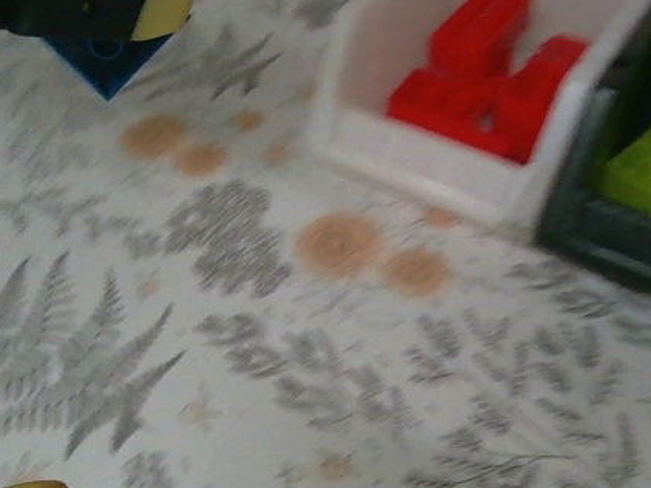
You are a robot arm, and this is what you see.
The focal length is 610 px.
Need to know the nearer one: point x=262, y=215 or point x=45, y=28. point x=45, y=28
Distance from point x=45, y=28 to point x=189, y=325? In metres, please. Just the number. 0.134
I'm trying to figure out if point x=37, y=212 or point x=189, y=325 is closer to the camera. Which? point x=189, y=325
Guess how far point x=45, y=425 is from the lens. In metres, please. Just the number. 0.253
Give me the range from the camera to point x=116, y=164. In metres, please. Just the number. 0.359
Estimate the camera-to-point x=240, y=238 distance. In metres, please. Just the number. 0.308
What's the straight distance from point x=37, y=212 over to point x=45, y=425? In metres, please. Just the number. 0.134
